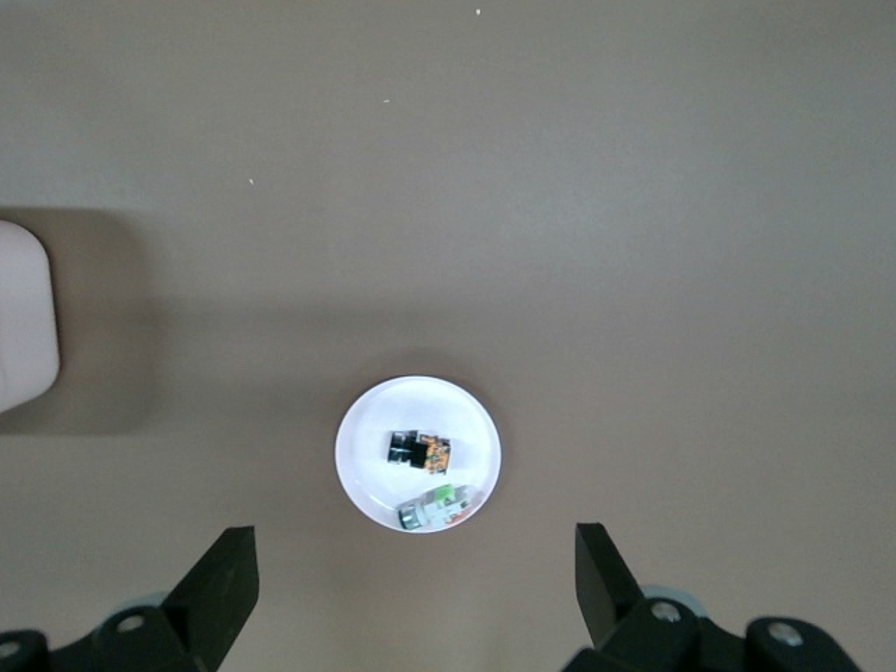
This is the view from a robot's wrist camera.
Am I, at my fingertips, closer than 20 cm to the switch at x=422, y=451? No.
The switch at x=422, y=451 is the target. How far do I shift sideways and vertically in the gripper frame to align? Left 1.8 cm and down 11.6 cm.
